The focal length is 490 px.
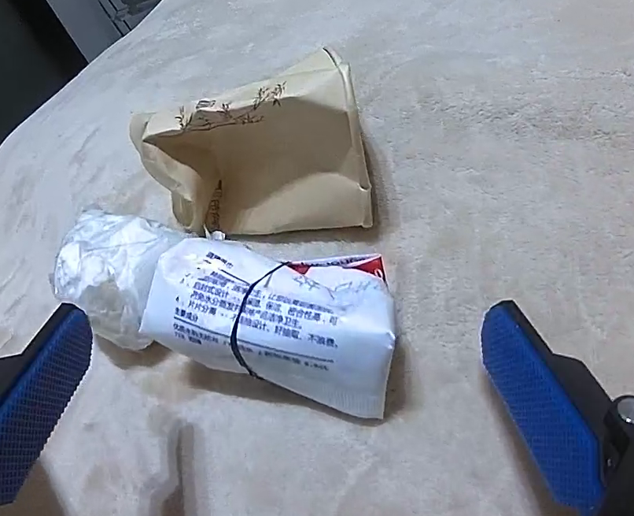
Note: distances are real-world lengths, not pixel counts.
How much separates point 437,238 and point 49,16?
168.8 centimetres

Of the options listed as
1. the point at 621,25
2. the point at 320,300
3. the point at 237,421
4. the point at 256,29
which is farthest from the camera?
the point at 256,29

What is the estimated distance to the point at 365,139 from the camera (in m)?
0.187

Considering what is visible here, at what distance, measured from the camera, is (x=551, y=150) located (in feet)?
0.491

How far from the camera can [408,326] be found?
141mm

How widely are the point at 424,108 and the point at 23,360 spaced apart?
0.540 ft

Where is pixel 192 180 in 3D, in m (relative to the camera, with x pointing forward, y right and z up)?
(0.160, -0.043, 0.026)

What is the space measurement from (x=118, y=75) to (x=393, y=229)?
0.288m

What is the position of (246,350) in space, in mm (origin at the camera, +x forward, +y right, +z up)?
(125, -18, -24)

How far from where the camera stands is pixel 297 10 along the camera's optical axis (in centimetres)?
29.1

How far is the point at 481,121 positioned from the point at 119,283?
0.141 meters

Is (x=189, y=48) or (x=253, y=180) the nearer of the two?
(x=253, y=180)

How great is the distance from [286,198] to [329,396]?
7.0cm

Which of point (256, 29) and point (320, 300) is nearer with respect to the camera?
point (320, 300)

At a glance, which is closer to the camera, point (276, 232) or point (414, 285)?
point (414, 285)

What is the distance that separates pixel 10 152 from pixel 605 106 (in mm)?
415

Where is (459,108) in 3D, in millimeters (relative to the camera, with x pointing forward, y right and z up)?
(176, 56, 56)

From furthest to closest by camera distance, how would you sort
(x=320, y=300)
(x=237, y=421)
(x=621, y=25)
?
(x=621, y=25), (x=237, y=421), (x=320, y=300)

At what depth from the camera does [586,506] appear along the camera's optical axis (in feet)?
0.214

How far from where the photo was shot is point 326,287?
12.1cm

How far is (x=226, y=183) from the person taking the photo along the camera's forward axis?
0.164 metres

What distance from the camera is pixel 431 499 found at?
11.0 cm

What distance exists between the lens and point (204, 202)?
16.5 cm
